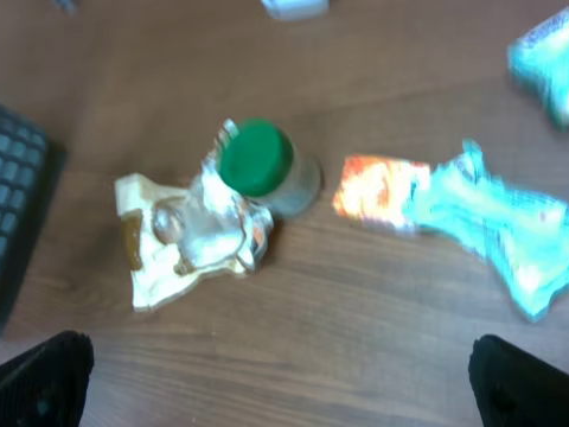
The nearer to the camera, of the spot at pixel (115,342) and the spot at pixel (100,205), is the spot at pixel (115,342).
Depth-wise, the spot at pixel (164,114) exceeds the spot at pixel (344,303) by 21.0 cm.
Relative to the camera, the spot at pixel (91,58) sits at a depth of 70.7 cm.
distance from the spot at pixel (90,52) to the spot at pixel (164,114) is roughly 30.4 cm
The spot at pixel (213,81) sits 51.1 cm from the camera.
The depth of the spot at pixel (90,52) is 71.6 cm.
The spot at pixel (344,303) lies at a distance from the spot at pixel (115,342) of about 29.7 cm.
